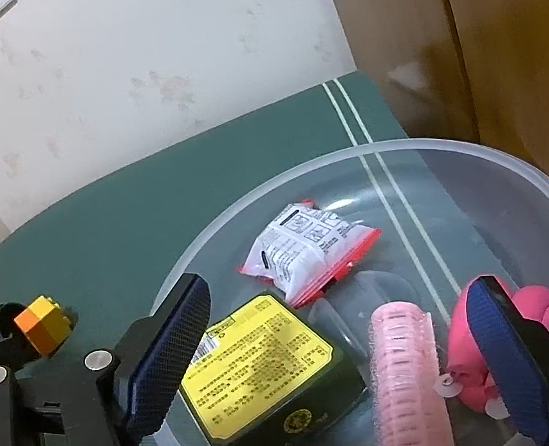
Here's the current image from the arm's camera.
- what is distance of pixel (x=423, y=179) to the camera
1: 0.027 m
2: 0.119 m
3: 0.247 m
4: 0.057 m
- 3
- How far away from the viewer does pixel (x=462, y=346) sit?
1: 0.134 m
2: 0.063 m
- 1
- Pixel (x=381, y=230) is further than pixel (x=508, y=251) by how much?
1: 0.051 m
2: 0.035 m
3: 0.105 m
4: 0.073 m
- 2
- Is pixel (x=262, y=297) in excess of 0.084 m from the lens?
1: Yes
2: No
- 1
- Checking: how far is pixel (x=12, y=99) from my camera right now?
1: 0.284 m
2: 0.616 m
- 2
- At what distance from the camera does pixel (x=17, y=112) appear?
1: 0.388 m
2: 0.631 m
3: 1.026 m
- 2
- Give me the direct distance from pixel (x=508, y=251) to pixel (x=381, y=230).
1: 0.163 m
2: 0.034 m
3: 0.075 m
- 3
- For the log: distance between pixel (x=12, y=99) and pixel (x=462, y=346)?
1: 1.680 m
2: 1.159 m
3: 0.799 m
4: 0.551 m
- 3
